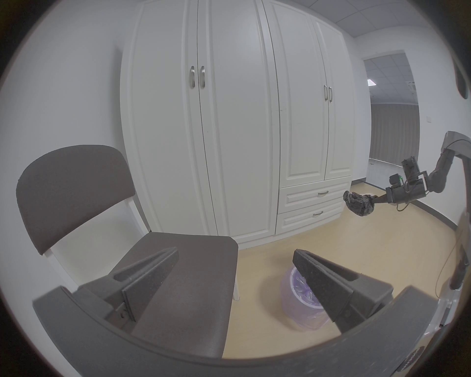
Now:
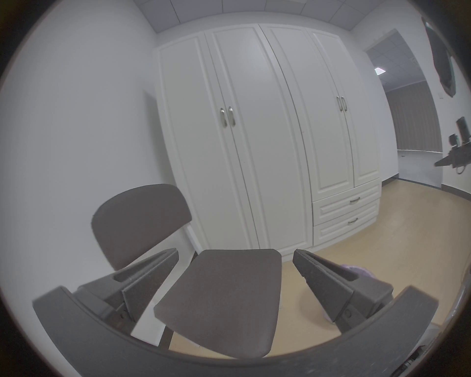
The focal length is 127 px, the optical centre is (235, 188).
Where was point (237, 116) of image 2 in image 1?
[209, 78]
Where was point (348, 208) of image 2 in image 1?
[315, 201]
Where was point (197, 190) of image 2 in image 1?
[149, 160]
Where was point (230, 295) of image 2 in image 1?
[170, 293]
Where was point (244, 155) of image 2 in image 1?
[209, 124]
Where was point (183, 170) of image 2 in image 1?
[135, 134]
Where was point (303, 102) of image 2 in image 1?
[287, 80]
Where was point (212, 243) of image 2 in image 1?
[164, 224]
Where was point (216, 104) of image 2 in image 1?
[188, 61]
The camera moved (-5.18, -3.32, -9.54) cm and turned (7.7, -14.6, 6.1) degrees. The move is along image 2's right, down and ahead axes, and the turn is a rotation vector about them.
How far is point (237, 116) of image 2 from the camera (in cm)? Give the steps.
In image 1: (209, 78)
Lens distortion: too large to triangulate
Estimated depth ≈ 64.3 cm
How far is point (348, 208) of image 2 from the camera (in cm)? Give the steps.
In image 1: (315, 201)
Lens distortion: too large to triangulate
Estimated depth ≈ 76.2 cm
